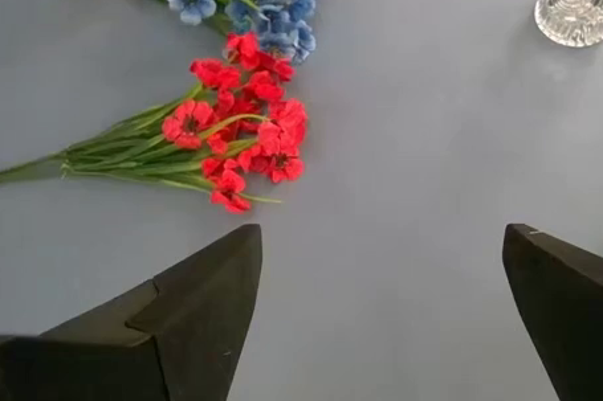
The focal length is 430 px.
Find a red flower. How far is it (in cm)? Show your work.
Location: (191, 118)
Endpoints: (176, 144), (199, 102)
Span in the image = sqrt((199 - 176)^2 + (144 - 102)^2) = 48 px
Physical span ≈ 3.3 cm
Distance from the camera = focal length * physical span / span in the image = 430 * 3.3 / 48 = 29.6 cm
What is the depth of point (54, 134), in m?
0.350
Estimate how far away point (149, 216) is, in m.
0.317
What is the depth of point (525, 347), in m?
0.265
